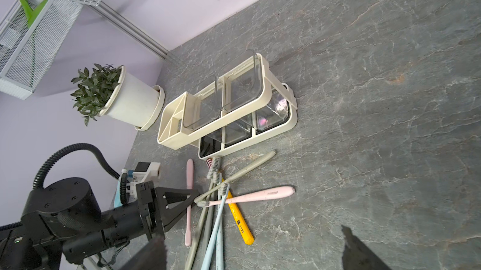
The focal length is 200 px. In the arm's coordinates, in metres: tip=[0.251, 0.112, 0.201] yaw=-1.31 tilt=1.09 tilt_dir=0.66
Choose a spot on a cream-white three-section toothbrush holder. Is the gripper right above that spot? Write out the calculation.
Cream-white three-section toothbrush holder: at (174, 143)
Where the gripper would land: (355, 250)
Offset right in the picture: about -0.246 m
Offset up in the picture: about 0.155 m
Picture right, in the arm's axes = (cos(yaw), sin(yaw)) = (cos(-1.31), sin(-1.31)) = (0.258, -0.966)
Picture up, in the arm's axes = (-sin(yaw), cos(yaw)) = (0.966, 0.258)
Move = offset right * picture right + offset up * picture up = -0.246 * (0.258, -0.966) + 0.155 * (0.966, 0.258) = (0.086, 0.278) m
Target = tip + move = (0.251, 0.112) + (0.086, 0.278) = (0.337, 0.390) m
Length of the move = sqrt(0.086^2 + 0.278^2) = 0.291 m
Lined up (within 0.02 m)? 0.291 >= 0.02, so no
